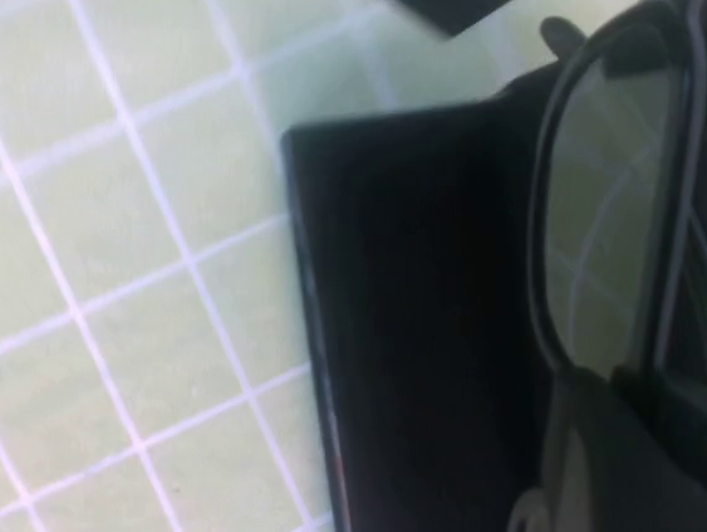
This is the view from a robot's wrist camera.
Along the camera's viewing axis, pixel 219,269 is 0.246 meters out.
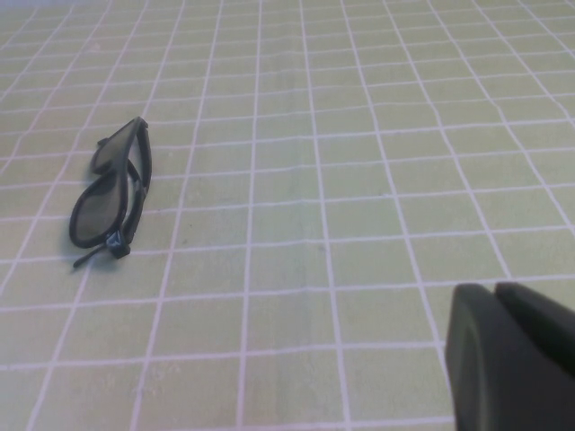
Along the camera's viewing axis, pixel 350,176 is 0.407 meters out.
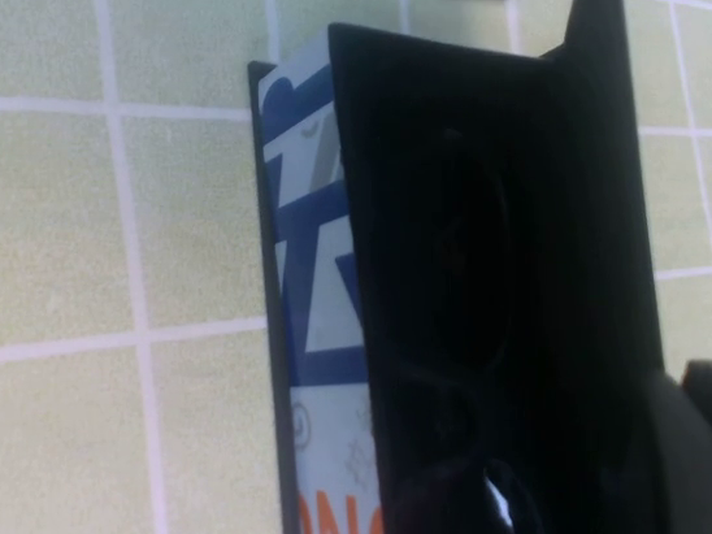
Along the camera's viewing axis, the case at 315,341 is 0.164 meters out.
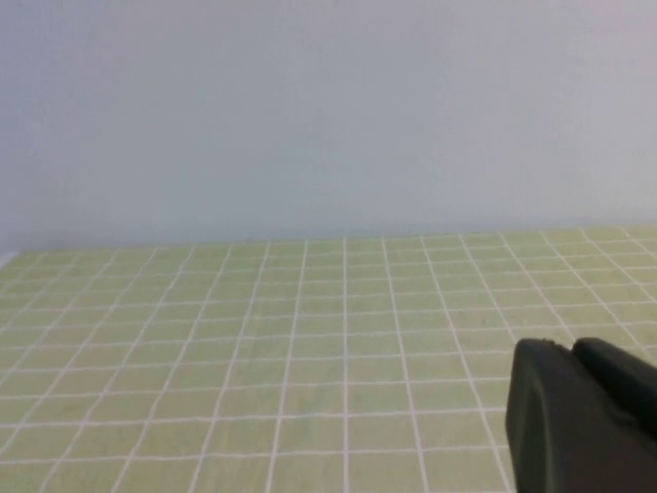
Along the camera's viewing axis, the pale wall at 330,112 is 0.763 meters out.
